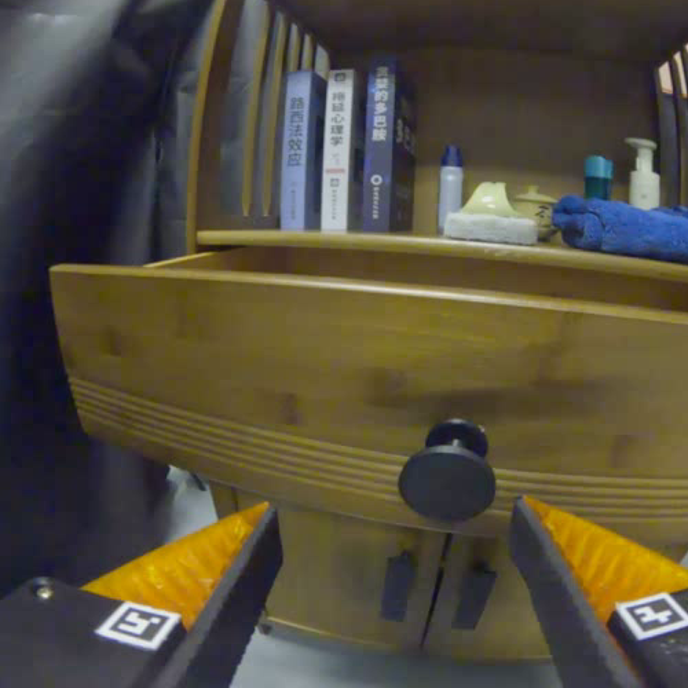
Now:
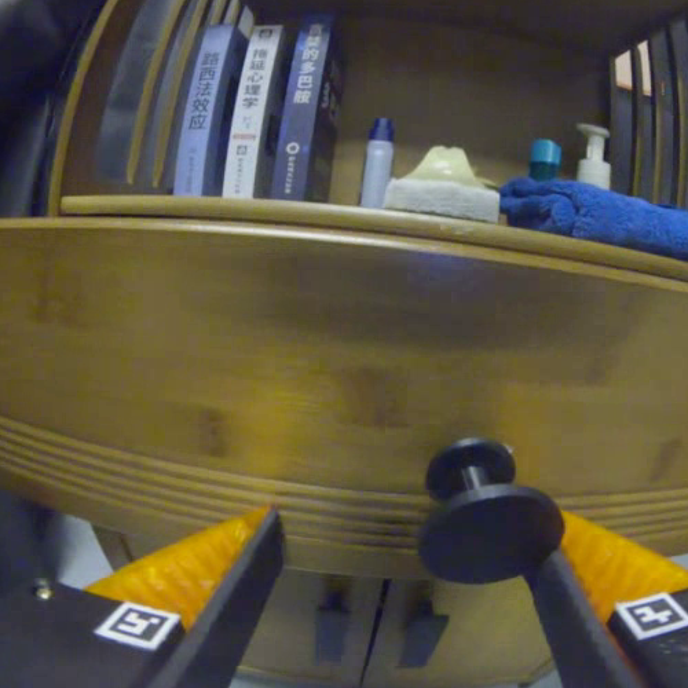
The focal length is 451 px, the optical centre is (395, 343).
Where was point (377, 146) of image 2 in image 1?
[449, 172]
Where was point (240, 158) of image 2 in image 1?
[333, 190]
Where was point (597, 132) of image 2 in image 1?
[645, 145]
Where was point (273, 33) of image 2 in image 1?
[346, 77]
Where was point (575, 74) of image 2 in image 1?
[623, 87]
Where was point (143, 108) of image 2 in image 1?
[248, 147]
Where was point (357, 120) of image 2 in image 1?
[431, 146]
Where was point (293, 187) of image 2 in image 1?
[380, 213]
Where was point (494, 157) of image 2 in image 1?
[555, 173]
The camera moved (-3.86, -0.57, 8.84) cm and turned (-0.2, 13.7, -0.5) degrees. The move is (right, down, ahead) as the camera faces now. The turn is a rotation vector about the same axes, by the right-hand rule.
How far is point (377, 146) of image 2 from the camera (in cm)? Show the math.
Match in image 1: (449, 172)
Lens distortion: too large to triangulate
Depth: about 47.4 cm
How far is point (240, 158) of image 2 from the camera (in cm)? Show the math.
Match in image 1: (333, 190)
Lens distortion: too large to triangulate
Depth: about 40.5 cm
